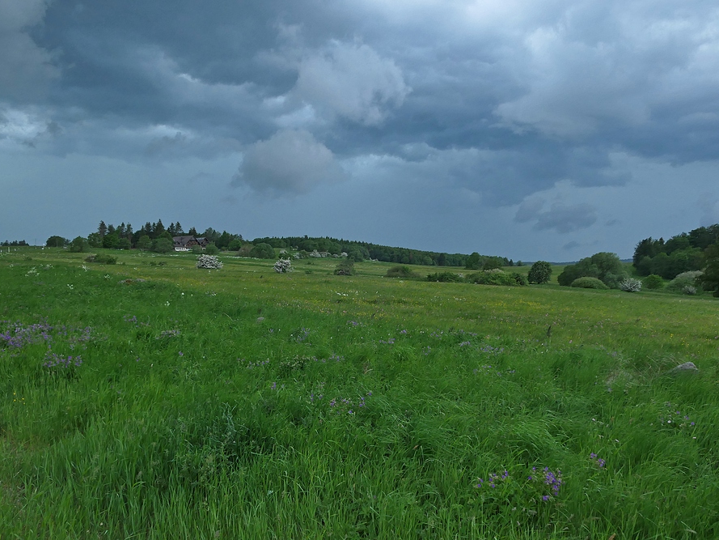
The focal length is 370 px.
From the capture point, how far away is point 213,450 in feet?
12.0

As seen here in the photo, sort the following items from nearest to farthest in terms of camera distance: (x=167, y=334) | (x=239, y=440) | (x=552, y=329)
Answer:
(x=239, y=440) < (x=167, y=334) < (x=552, y=329)

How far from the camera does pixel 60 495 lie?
10.6 ft

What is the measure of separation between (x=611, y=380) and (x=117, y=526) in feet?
25.6

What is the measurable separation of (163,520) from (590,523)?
3590 millimetres

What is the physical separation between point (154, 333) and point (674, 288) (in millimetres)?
89647

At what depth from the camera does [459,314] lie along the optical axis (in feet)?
62.0

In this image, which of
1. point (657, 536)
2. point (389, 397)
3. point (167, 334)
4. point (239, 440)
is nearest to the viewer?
point (657, 536)

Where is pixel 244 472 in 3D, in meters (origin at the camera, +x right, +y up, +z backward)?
(-1.10, -1.95, -3.50)

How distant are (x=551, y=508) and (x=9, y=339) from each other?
991 cm

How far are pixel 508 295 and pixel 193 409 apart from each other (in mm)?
33391

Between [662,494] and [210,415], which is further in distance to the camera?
[210,415]

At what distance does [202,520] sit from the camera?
2999mm

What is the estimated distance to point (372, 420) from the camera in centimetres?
477

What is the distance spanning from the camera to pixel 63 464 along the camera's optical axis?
12.0 ft

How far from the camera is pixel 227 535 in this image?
2.92 metres

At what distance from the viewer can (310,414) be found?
4.57 meters

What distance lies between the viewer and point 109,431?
4.07 meters

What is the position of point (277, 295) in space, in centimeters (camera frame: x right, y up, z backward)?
(-517, -160, -2288)

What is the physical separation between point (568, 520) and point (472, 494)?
778 millimetres

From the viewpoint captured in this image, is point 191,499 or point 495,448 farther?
point 495,448

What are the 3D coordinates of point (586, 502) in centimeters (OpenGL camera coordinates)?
(207, -213, -339)

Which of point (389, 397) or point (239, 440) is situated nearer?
point (239, 440)
